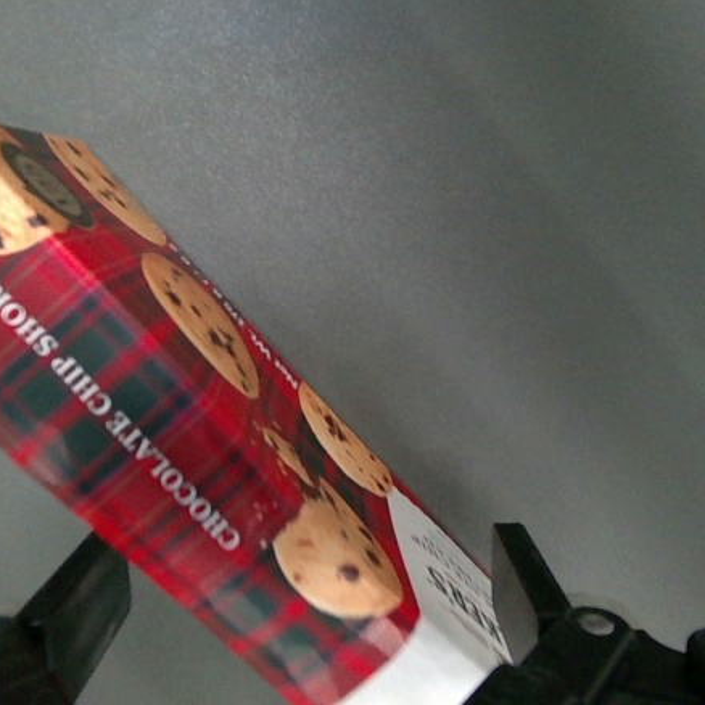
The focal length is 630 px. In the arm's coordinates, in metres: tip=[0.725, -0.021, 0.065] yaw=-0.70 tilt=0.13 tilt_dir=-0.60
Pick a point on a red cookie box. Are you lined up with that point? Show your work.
Red cookie box: pixel (153, 416)
Spot straight below the gripper: (304, 527)
Offset right in the image ≈ -0.030 m
Offset up in the image ≈ 0.042 m
Image right, in the arm's axes = (cos(yaw), sin(yaw)) = (cos(-0.70), sin(-0.70)) = (0.765, -0.644)
Image up, in the arm's axes = (-sin(yaw), cos(yaw)) = (0.644, 0.765)
Move = offset right * image right + offset up * image up = -0.030 * (0.765, -0.644) + 0.042 * (0.644, 0.765) = (0.004, 0.051) m
Goal = tip + move = (0.725, -0.021) + (0.004, 0.051) = (0.729, 0.030) m
Distance to move = sqrt(0.004^2 + 0.051^2) = 0.051 m
Lined up (within 0.02 m)? 0.051 >= 0.02, so no
